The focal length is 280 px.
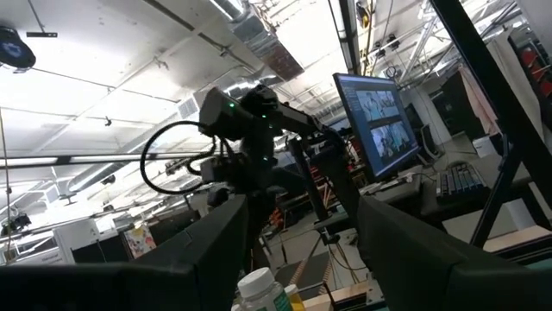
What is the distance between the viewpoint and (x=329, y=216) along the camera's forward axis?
124.0 centimetres

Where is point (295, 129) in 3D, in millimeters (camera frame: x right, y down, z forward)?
(35, -61, 588)

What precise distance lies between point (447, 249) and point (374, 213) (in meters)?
0.028

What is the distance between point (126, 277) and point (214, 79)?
4242 mm

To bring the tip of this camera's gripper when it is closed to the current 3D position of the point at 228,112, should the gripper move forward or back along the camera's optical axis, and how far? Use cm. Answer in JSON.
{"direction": "forward", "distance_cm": 29.3}

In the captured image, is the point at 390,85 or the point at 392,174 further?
the point at 390,85

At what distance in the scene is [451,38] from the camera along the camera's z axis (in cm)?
59.3

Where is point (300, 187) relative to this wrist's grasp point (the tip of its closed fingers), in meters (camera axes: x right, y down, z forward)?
(0.020, 0.022, 0.276)

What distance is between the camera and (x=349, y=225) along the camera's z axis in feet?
3.801

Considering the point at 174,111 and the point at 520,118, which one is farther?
the point at 174,111

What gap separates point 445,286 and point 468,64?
674 millimetres

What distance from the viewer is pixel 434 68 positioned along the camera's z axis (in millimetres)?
4504

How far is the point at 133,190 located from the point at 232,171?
5.364m

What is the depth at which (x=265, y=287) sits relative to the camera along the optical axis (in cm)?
38.0

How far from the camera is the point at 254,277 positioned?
15.39 inches

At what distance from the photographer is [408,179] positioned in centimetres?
120.4

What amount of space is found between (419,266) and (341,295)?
0.793 m

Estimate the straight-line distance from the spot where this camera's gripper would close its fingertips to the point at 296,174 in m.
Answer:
0.276

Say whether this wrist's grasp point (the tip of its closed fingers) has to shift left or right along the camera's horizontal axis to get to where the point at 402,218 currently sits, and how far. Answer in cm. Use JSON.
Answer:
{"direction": "right", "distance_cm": 2.7}

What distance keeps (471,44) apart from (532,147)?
239mm

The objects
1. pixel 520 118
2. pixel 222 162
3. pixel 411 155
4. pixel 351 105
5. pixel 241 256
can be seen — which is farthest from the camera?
pixel 411 155

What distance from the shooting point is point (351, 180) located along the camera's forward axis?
2.122 feet

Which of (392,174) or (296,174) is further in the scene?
(392,174)

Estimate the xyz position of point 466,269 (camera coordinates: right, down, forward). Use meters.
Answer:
(0.037, 0.022, 0.055)

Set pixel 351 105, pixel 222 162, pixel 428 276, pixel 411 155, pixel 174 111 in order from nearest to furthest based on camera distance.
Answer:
pixel 428 276 < pixel 222 162 < pixel 351 105 < pixel 411 155 < pixel 174 111

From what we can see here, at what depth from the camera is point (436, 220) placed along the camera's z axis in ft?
3.071

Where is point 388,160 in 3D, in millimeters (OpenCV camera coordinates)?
(431, 9, 1093)
